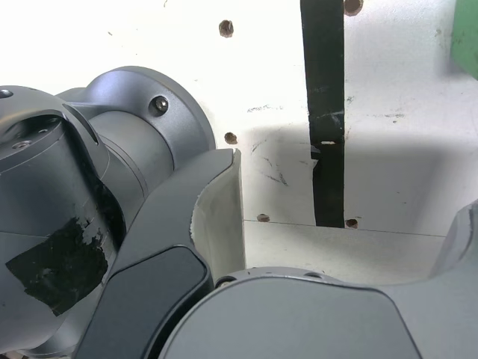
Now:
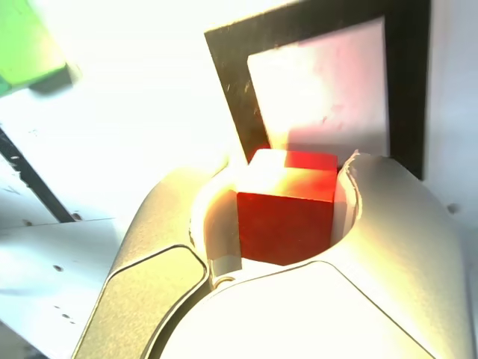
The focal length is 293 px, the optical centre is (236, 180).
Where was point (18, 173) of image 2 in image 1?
[313, 162]
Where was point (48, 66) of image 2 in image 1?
out of view
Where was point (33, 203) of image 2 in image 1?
[297, 199]
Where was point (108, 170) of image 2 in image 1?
[470, 180]
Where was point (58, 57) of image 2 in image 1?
out of view
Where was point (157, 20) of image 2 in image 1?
out of view
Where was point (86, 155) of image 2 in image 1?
[452, 158]
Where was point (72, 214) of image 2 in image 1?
[347, 219]
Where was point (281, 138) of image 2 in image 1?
out of view
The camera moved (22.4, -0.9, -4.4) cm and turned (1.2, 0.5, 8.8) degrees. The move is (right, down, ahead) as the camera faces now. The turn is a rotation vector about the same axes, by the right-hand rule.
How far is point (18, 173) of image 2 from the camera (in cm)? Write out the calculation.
In image 1: (313, 162)
Lens distortion: small
Without the rotation = (313, 162) rotated by (-1.2, -0.5, -8.8) degrees = (307, 157)
Parallax in x = 307 - 18 = 289 px
Pixels from centre = 307 - 236 = 71 px
Depth = (focal length * move right - pixels from centre * move ahead) / parallax = (293 * 22.4 - 71 * (-4.4)) / 289 = (6563.2 - (-312.4)) / 289 = 6875.6 / 289 = 23.8 cm
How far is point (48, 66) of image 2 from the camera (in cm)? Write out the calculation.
In image 1: out of view, so can't triangulate
Depth by eye ≈ 15.6 cm
